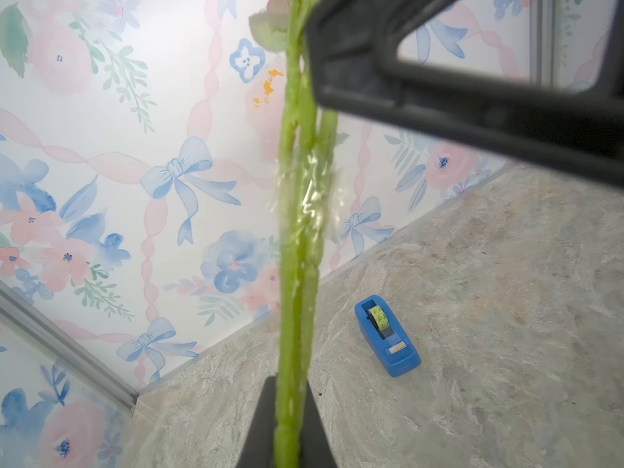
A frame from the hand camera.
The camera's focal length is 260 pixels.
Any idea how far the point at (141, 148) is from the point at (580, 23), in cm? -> About 88.2 cm.
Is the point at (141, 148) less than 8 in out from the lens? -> no
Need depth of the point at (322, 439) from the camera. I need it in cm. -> Its depth is about 6.5 cm.
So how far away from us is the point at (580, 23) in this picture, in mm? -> Roughly 584 mm from the viewpoint.
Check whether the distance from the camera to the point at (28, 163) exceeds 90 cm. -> no
